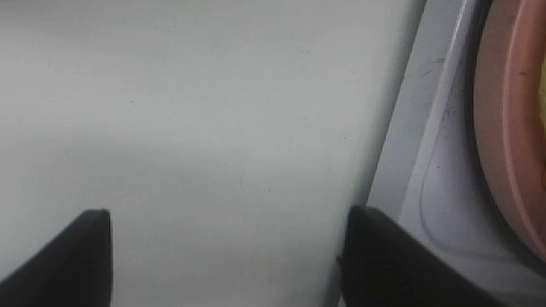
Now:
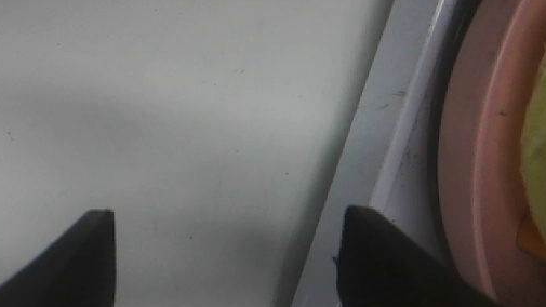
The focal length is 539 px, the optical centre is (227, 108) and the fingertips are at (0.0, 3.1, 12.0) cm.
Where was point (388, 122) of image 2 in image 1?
[431, 84]
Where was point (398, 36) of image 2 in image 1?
[436, 14]
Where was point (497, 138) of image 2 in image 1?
[520, 94]
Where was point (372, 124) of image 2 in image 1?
[417, 88]
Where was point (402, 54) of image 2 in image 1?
[440, 30]
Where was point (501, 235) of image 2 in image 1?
[528, 177]
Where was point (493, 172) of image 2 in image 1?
[519, 121]
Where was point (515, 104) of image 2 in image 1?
[532, 64]
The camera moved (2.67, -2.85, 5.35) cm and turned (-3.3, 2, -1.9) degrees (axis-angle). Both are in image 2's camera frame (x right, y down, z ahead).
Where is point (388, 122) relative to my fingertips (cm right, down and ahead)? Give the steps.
In image 1: (431, 84)
Lens distortion: small
Without the rotation = (431, 84) rotated by (3.3, -2, 1.9) degrees = (412, 60)
Shift in y = 60 − 122 = -62 px
Pixels from centre = 60 − 108 = -48 px
Depth = (focal length × move down − pixels from centre × move ahead) / shift = (539 × (-2.85) − (-48) × 5.35) / (-62) = (-1536.15 − (-256.8)) / (-62) = -1279.35 / (-62) = 20.6 cm
Right of the camera = (x − centre x) × depth / focal length = (388 − 227) × 20.6 / 539 = 6.2 cm
Down from the camera = (y − centre y) × depth / focal length = (122 − 108) × 20.6 / 539 = 0.5 cm
Offset = (right, down, depth) − fingertips = (6.2, 0.5, 20.6) − (0.0, 3.1, 12.0) = (6.2, -2.6, 8.6) cm
Is that point where the fingertips would close? no
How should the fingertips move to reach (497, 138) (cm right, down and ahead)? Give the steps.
In image 1: (520, 94)
Lens distortion: small
Without the rotation = (520, 94) rotated by (3.3, -2, 1.9) degrees = (498, 73)
Shift in y = 73 − 138 = -65 px
Pixels from centre = 73 − 108 = -35 px
Depth = (focal length × move down − pixels from centre × move ahead) / shift = (539 × (-2.85) − (-35) × 5.35) / (-65) = (-1536.15 − (-187.25)) / (-65) = -1348.9 / (-65) = 20.8 cm
Right of the camera = (x − centre x) × depth / focal length = (497 − 227) × 20.8 / 539 = 10.4 cm
Down from the camera = (y − centre y) × depth / focal length = (138 − 108) × 20.8 / 539 = 1.2 cm
Offset = (right, down, depth) − fingertips = (10.4, 1.2, 20.8) − (0.0, 3.1, 12.0) = (10.4, -1.9, 8.8) cm
Is that point where the fingertips would close? no
